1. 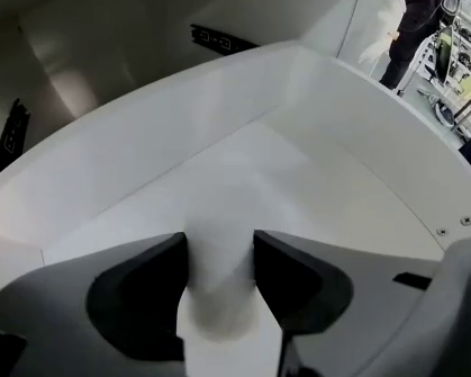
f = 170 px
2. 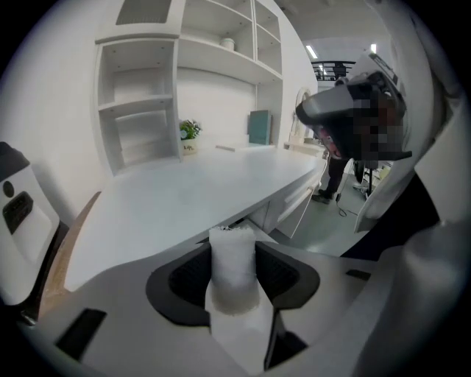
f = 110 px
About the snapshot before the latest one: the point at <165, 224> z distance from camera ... 0.124 metres
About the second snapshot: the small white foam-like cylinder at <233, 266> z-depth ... 0.079 metres
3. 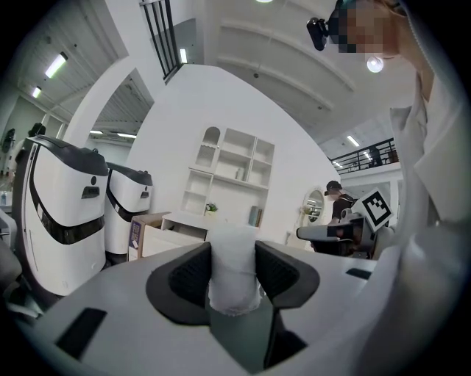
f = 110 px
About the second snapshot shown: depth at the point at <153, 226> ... 0.144 metres
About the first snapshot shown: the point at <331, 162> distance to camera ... 0.159 metres
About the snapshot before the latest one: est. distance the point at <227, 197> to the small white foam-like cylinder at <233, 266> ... 0.147 metres
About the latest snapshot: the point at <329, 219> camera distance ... 1.710 metres
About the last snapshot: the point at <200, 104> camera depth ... 1.557 metres
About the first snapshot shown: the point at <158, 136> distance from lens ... 0.106 metres
